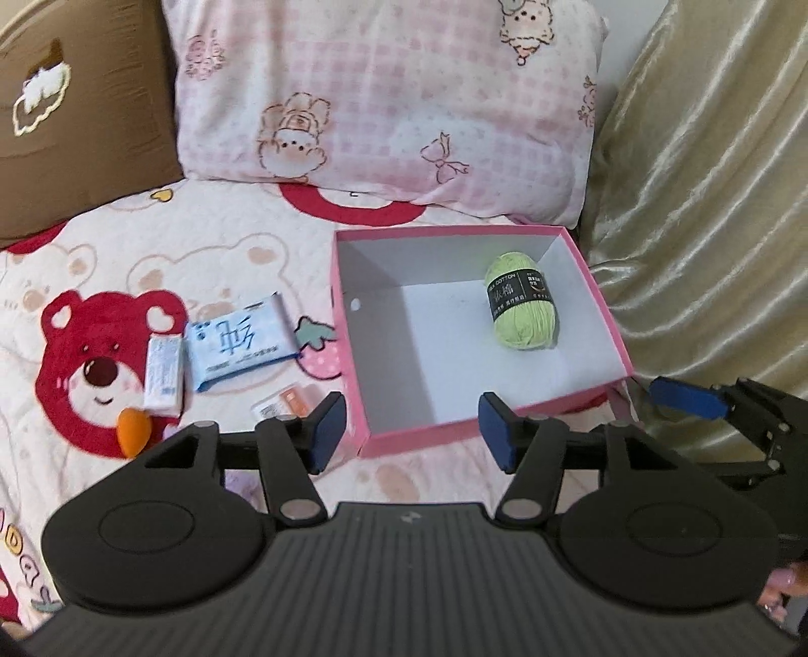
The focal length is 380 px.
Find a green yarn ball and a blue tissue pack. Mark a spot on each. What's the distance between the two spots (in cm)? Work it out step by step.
Green yarn ball: pixel (523, 306), depth: about 41.1 cm
Blue tissue pack: pixel (237, 342), depth: about 37.7 cm
Gap in the image plane: about 31.5 cm
Depth gap = 41.1 - 37.7 = 3.4 cm
Distance = sqrt(gap in the image plane^2 + depth gap^2) = sqrt(31.5^2 + 3.4^2) = 31.7 cm
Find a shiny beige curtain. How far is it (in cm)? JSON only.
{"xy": [707, 202], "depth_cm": 53.6}
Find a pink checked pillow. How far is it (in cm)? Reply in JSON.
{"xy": [383, 112], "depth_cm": 45.5}
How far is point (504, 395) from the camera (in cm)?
42.5
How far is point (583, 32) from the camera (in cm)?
38.5
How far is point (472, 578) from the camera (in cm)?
4.5
